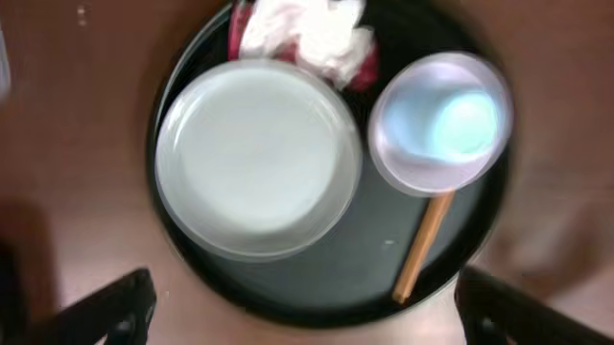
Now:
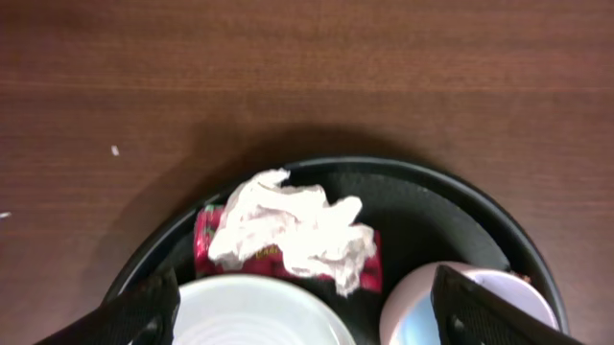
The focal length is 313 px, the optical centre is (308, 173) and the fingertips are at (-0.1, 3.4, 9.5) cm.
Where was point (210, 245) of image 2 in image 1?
[242, 36]
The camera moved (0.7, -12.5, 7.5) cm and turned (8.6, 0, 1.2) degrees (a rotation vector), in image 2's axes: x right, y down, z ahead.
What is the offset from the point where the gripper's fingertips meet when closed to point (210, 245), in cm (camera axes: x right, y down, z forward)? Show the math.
Match in image 1: (242, 36)
Lens distortion: small
Corrected for the turn = (242, 36) rotated by (-8.6, 0, -1.2) degrees = (243, 90)
Shift in y = 90 − 245 = -155 px
Pixels from centre = 90 − 173 = -83 px
Depth = (focal length × move down − pixels from centre × move ahead) ÷ shift = (313 × (-12.5) − (-83) × 7.5) ÷ (-155) = (-3912.5 − (-622.5)) ÷ (-155) = -3290 ÷ (-155) = 21.2 cm
Right of the camera = (x − centre x) × depth ÷ focal length = (210 − 308) × 21.2 ÷ 313 = -6.6 cm
Down from the camera = (y − centre y) × depth ÷ focal length = (245 − 173) × 21.2 ÷ 313 = 4.9 cm
From the fingertips = (right, down, depth) − fingertips = (-6.6, 4.9, 21.2) − (-0.1, 3.4, 9.5) = (-6.5, 1.5, 11.7) cm
Between the fingers? no
